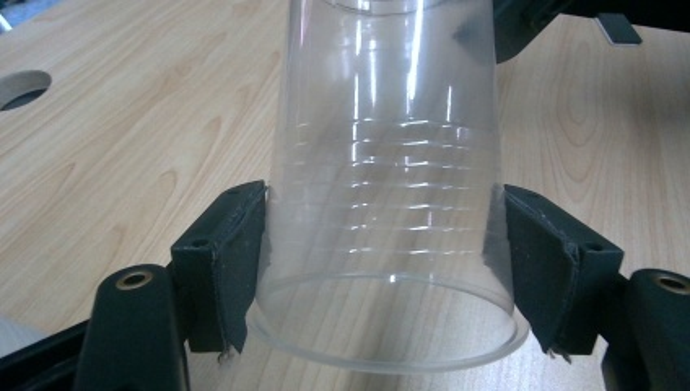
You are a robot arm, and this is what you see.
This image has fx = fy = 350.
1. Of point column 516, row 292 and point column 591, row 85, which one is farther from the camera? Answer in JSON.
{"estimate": "point column 591, row 85"}
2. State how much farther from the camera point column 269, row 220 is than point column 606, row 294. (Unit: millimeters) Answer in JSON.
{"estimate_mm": 26}
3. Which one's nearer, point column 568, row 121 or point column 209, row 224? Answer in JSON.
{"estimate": "point column 209, row 224"}
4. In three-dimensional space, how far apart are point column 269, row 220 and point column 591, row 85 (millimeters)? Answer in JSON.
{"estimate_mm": 263}
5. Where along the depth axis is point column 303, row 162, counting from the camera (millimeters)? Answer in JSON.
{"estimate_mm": 90}
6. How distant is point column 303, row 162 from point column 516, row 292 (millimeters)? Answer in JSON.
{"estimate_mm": 62}
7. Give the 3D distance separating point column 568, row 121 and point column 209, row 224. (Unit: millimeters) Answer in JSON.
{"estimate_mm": 237}
